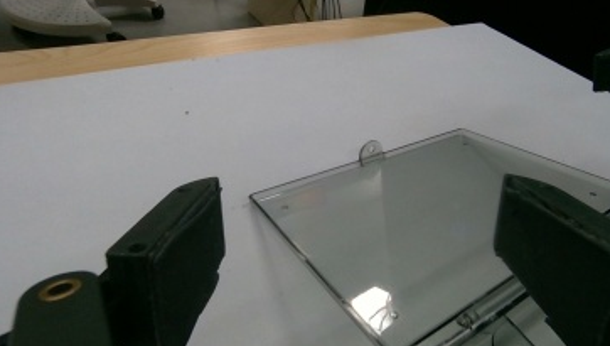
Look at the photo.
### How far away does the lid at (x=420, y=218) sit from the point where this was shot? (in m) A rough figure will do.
0.22 m

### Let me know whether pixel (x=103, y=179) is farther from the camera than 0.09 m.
Yes

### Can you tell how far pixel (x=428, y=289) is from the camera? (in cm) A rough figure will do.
18 cm

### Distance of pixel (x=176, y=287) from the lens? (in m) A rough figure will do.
0.07 m

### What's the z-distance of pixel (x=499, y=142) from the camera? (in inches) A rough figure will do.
11 in

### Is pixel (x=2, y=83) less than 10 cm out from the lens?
No

